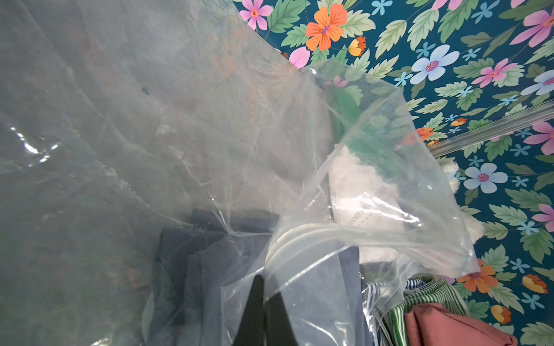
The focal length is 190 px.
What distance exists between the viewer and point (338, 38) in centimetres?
38.1

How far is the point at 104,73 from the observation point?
0.166 meters

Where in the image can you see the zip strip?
(299, 233)

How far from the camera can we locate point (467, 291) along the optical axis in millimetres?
558

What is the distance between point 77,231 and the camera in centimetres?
12.7

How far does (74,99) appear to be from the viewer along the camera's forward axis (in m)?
0.147

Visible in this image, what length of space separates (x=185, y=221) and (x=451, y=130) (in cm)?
80.5

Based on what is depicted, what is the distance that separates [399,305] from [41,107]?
416mm

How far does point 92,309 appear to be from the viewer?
121 mm

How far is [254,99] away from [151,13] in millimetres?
146

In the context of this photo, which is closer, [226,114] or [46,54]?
[46,54]

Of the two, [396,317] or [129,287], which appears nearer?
[129,287]

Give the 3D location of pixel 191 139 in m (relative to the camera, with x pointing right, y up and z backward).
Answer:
(-0.080, 0.032, -0.197)

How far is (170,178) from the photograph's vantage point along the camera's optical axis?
174mm

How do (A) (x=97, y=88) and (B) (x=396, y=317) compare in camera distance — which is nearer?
(A) (x=97, y=88)

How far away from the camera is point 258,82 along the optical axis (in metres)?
0.304

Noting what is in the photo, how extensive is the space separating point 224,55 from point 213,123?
11.5 centimetres

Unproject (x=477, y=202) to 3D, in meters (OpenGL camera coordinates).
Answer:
(0.631, -0.083, -0.584)
